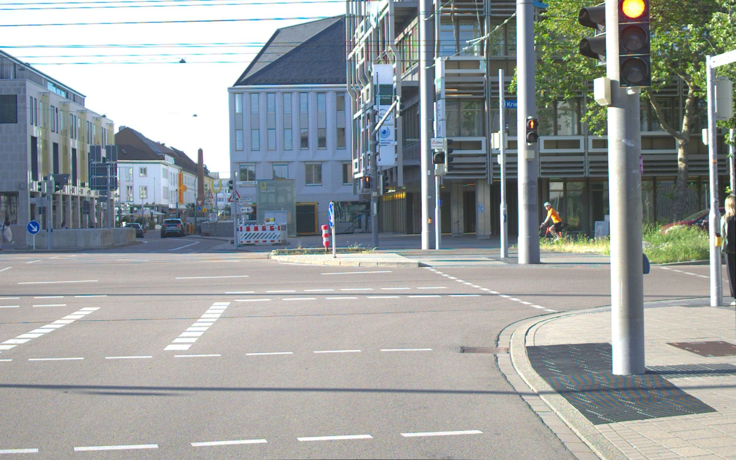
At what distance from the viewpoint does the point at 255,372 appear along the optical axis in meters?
11.9

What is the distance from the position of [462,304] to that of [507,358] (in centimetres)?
655

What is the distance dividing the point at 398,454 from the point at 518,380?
3.60 meters

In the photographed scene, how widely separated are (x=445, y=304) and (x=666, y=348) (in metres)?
6.31

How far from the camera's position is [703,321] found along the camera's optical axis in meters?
16.4

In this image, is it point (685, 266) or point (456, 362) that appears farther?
point (685, 266)

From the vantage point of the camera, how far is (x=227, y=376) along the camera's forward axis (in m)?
11.6

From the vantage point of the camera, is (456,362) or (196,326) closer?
(456,362)

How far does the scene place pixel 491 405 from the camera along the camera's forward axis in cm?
995

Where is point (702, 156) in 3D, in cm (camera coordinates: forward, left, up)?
(6681, -1715, 349)

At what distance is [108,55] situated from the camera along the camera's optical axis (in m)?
36.6

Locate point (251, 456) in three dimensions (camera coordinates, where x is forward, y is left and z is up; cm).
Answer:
(799, 69, -140)

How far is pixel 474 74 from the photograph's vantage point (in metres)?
66.7

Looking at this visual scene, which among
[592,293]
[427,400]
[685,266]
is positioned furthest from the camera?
[685,266]

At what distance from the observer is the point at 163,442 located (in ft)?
27.6

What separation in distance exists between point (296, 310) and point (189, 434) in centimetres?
1023

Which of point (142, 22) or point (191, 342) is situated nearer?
point (191, 342)

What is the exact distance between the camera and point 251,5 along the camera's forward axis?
112ft

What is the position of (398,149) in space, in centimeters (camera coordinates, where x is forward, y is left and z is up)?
(6690, -167, 385)

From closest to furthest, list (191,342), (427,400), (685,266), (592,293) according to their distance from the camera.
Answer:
(427,400) → (191,342) → (592,293) → (685,266)

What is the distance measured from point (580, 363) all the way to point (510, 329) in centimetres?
340

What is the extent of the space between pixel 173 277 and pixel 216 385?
1557 centimetres

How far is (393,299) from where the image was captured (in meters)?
20.8
